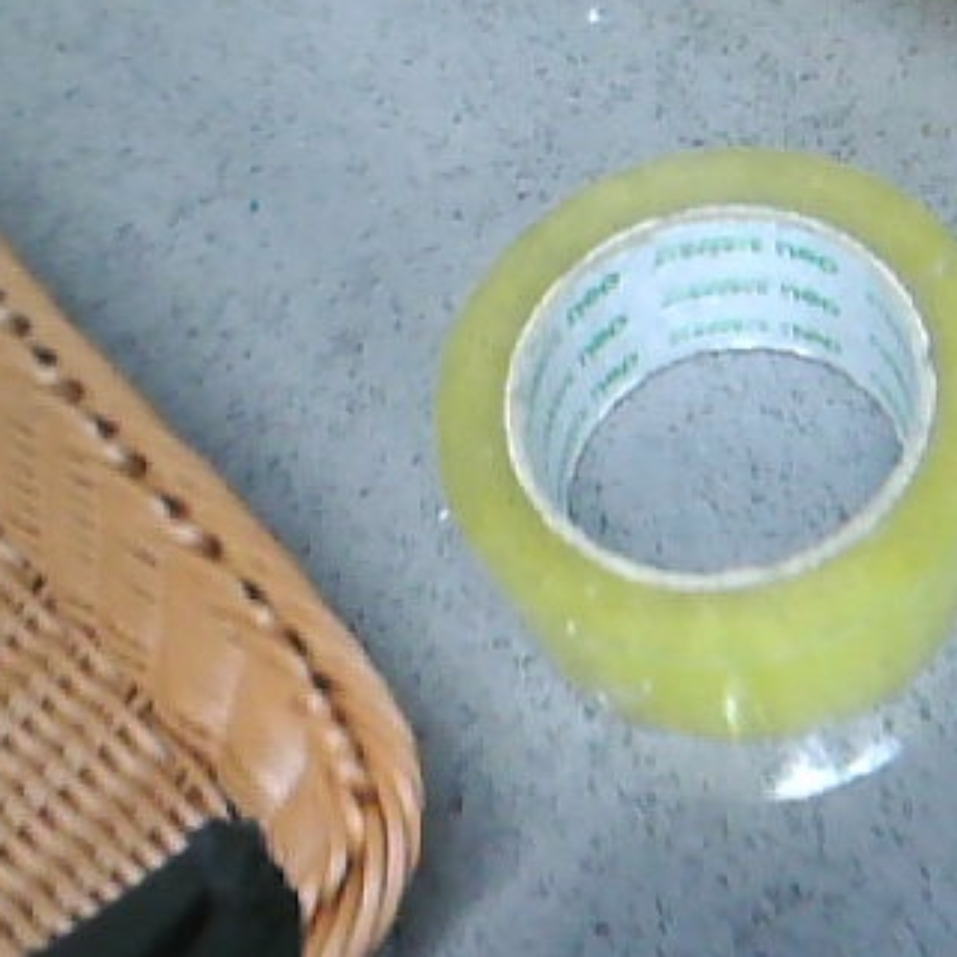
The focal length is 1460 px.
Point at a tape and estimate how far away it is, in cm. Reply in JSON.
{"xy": [711, 251], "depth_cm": 30.1}
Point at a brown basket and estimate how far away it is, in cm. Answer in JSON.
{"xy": [28, 648], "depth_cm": 31.2}
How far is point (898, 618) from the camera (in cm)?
26.4
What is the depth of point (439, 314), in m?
0.35
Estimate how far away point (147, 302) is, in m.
0.36
